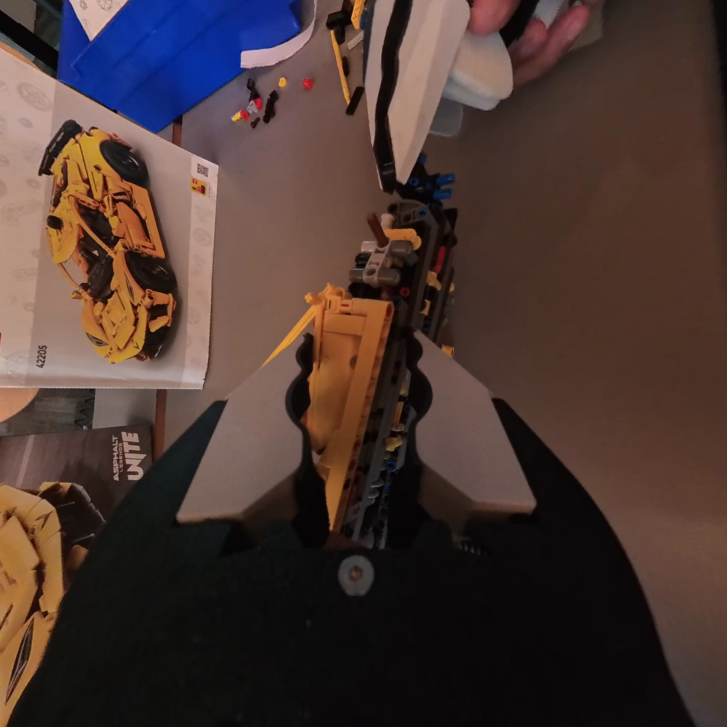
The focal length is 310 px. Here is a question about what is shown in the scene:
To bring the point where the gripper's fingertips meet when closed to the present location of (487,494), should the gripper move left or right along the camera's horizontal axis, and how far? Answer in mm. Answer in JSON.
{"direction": "right", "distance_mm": 27}

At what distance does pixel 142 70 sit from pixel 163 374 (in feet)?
1.16

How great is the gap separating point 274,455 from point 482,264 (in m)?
0.20

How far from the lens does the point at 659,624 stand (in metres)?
0.16

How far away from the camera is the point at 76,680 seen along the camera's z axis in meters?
0.04

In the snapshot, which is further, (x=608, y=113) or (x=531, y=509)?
(x=608, y=113)

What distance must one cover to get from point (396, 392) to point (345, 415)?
3.5 centimetres

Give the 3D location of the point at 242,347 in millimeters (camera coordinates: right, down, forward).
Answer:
(-129, -17, 325)

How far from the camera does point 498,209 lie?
21.8 centimetres

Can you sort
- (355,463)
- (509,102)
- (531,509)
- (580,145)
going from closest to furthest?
(531,509)
(355,463)
(580,145)
(509,102)

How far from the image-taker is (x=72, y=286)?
0.26 meters

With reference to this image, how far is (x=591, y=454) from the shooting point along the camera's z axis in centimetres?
18.3

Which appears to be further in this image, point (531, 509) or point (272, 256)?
point (272, 256)

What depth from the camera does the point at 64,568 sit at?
28.7 centimetres

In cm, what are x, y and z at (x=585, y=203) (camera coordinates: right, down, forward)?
(14.2, -10.2, 19.4)

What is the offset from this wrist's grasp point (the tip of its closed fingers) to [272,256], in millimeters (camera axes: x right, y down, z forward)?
(-94, -97, 164)

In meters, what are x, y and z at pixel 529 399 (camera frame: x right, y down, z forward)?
(0.109, 0.024, 0.200)

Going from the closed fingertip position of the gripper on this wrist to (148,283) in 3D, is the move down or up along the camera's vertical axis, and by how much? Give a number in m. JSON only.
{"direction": "up", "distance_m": 0.065}

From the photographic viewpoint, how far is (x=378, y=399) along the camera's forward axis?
13.8 centimetres

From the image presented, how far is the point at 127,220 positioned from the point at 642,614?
0.41 meters

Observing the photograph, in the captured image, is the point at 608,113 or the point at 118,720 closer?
the point at 118,720

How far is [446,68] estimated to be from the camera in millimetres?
126

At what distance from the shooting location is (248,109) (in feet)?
1.14

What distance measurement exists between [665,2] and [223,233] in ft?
1.28

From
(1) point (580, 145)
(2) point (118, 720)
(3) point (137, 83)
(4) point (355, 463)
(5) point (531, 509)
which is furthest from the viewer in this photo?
(3) point (137, 83)

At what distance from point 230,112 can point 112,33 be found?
0.12m

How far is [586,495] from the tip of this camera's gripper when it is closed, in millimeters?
108
